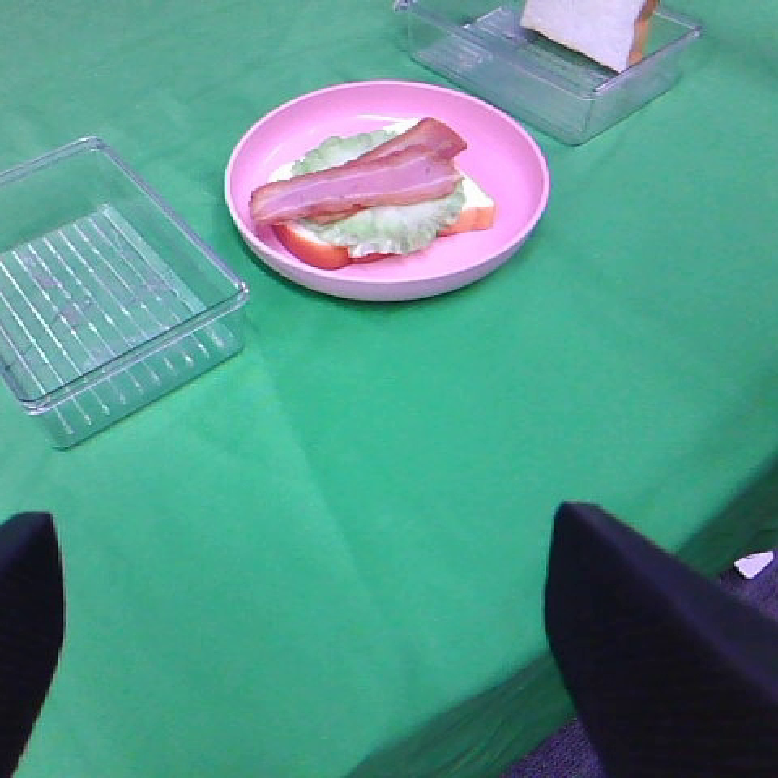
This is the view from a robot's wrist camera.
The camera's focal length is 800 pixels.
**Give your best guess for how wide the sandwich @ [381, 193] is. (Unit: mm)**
141 millimetres

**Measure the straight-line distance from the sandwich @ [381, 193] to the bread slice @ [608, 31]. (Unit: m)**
0.264 metres

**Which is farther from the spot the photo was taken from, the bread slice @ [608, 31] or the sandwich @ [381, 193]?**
The bread slice

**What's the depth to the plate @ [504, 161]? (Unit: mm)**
549 millimetres

